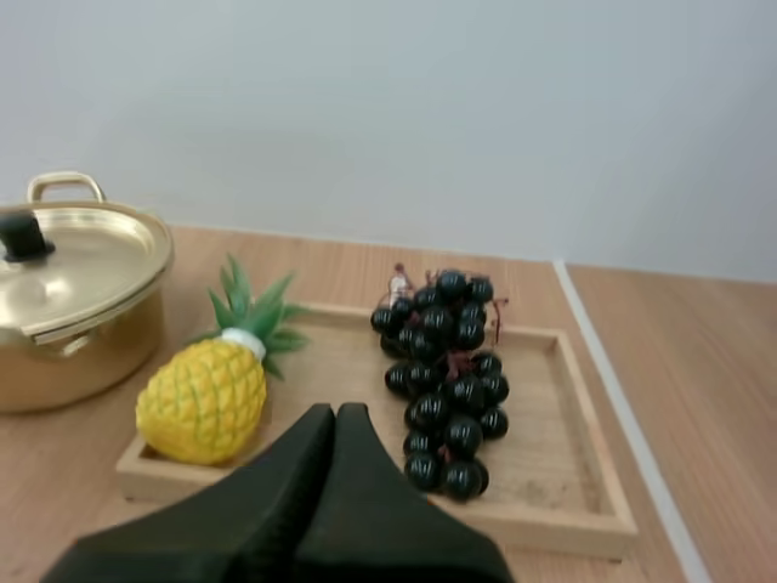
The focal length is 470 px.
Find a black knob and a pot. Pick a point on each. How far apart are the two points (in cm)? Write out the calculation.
Black knob: pixel (22, 239), depth ≈ 28.2 cm
Pot: pixel (85, 264), depth ≈ 29.7 cm
Difference in the image plane ≈ 3.2 cm
Depth difference = 29.7 − 28.2 = 1.5 cm
Distance = √(difference in the image plane² + depth difference²) = √(3.2² + 1.5²) = 3.5 cm
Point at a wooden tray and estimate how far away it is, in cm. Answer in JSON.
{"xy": [554, 497], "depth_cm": 25.6}
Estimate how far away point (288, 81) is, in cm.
41.3
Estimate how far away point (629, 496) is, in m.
0.27
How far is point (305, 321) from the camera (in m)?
0.36
